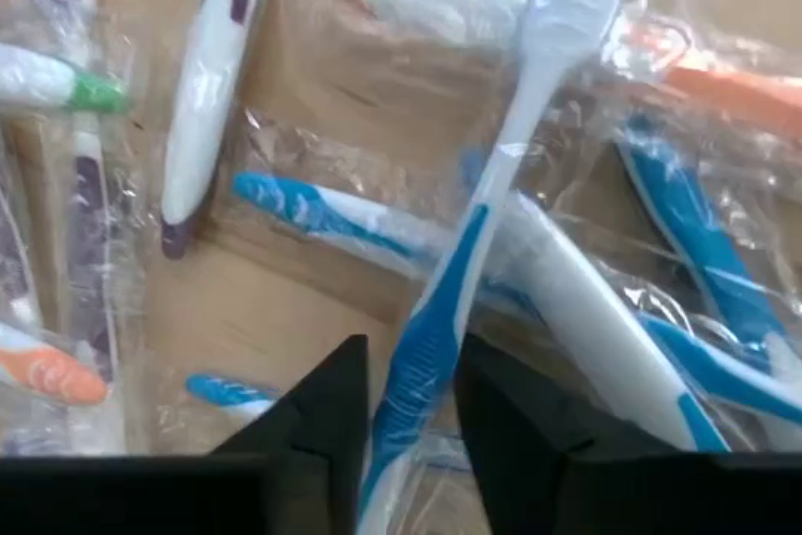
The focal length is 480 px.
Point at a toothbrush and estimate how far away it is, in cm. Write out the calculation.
Pixel: (222, 24)
Opposite edges: (173, 118), (223, 131)
Span in pixels = sqrt((223 - 173)^2 + (131 - 118)^2) = 52 px
Physical span: about 1.3 cm
Distance from the camera = focal length * physical span / span in pixels = 480 * 1.3 / 52 = 12.0 cm
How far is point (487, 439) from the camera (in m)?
0.08
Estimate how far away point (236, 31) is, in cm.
11.0
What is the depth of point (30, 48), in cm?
13.1
